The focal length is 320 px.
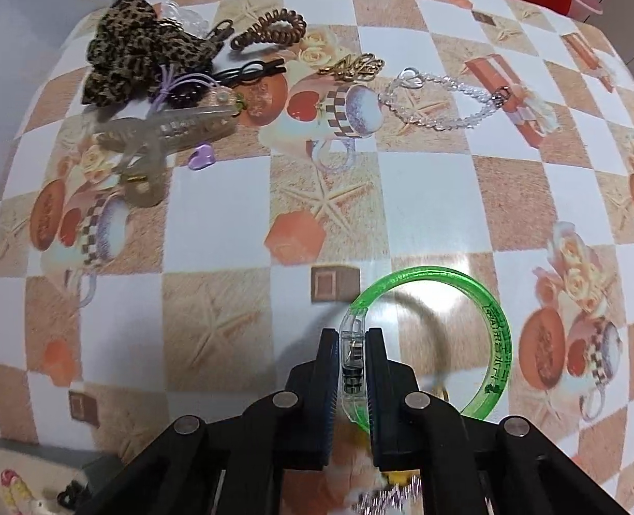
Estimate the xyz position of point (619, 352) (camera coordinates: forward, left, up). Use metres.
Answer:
(0.151, -0.223, -0.074)

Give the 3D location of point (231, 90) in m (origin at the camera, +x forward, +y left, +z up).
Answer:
(0.181, 0.057, 0.106)

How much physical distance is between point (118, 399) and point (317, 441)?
0.15 metres

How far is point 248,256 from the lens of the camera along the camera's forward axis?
0.17 m

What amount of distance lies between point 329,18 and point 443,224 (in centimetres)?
20.0

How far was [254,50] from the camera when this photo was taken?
0.672ft

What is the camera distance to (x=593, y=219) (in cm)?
17.5

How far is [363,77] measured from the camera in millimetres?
198

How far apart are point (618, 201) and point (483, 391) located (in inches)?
8.66

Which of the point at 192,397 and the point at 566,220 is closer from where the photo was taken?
the point at 192,397

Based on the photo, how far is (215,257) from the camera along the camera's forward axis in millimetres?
168

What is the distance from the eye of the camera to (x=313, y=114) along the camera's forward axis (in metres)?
0.19

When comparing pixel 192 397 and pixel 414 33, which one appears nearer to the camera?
pixel 192 397

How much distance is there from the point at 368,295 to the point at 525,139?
0.582 feet

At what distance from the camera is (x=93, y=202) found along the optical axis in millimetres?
174

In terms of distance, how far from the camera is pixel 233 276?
0.17 metres

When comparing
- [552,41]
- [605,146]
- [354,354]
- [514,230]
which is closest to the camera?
[354,354]

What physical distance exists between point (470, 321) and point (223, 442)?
0.14 meters

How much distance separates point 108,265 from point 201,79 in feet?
0.44

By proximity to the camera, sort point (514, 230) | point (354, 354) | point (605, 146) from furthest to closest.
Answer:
point (605, 146) > point (514, 230) > point (354, 354)

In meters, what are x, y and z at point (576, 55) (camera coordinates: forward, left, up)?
(0.222, -0.295, 0.241)

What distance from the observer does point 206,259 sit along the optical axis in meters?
0.17

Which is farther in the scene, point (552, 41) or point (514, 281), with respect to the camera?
point (552, 41)
